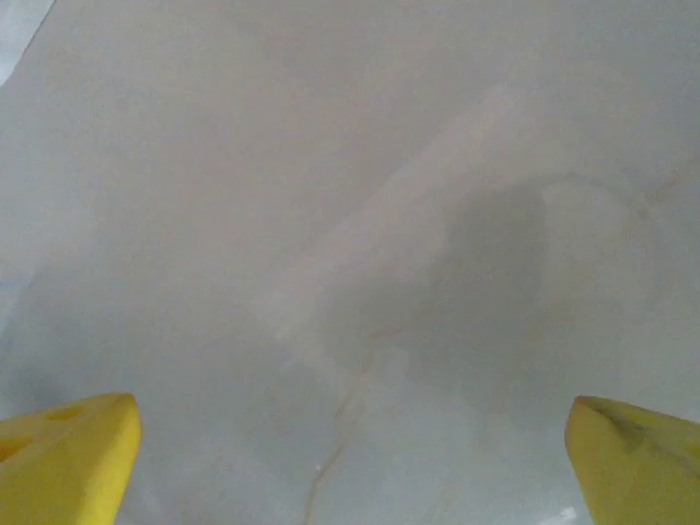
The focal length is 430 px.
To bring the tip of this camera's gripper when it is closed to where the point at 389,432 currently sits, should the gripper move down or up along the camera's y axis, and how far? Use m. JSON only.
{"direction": "down", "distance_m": 0.024}

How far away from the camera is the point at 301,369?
154 millimetres

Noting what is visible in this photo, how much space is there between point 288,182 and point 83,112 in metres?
0.097

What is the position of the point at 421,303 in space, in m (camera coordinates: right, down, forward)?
(0.024, 0.013, 0.139)

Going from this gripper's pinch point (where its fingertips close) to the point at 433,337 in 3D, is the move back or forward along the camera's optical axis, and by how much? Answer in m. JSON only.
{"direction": "forward", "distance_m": 0.045}

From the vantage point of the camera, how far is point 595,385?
12.5 cm

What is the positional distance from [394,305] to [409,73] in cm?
7.4

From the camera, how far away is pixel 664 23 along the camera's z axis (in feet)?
0.374

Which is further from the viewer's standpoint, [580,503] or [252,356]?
[252,356]

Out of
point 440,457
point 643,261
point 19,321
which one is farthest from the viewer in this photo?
point 19,321

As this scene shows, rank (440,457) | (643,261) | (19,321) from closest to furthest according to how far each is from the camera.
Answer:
(643,261) → (440,457) → (19,321)

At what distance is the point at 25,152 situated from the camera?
185mm

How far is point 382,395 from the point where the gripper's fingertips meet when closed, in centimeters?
5.4

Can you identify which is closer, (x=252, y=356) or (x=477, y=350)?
(x=477, y=350)

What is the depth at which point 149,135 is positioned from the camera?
16.5 centimetres

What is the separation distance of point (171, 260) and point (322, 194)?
0.221 ft

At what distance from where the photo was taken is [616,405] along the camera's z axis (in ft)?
0.279

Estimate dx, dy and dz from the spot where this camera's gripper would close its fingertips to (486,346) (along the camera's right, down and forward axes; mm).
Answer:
(42, -8, 40)

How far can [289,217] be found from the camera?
151 millimetres

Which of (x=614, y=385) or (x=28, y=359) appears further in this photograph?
(x=28, y=359)

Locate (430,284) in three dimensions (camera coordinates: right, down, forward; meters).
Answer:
(0.026, 0.007, 0.138)

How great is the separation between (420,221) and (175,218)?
94 mm

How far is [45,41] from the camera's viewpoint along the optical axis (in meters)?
0.177

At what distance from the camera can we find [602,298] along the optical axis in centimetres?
12.3

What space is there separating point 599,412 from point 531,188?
67mm

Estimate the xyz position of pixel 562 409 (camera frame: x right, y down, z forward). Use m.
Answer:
(0.065, 0.044, 0.129)
